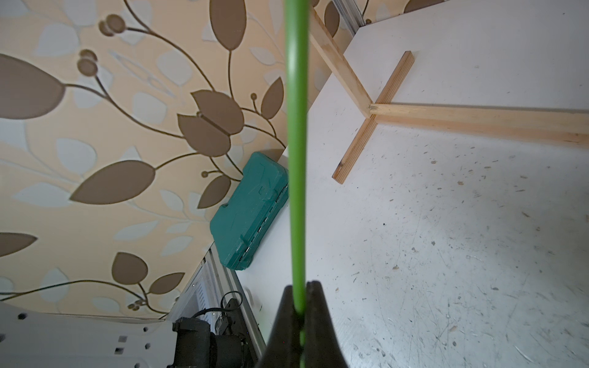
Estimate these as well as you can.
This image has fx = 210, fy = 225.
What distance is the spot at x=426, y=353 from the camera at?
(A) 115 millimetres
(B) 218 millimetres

(B) 218 millimetres

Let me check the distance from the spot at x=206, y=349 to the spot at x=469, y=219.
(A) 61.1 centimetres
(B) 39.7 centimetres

(B) 39.7 centimetres

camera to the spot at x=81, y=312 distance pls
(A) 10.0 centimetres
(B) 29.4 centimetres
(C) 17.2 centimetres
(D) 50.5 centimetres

(D) 50.5 centimetres

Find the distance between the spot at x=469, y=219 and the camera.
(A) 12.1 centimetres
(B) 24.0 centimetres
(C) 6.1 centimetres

(B) 24.0 centimetres

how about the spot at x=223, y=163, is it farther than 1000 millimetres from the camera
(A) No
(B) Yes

(A) No

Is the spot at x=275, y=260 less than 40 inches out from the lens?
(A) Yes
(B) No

(A) Yes

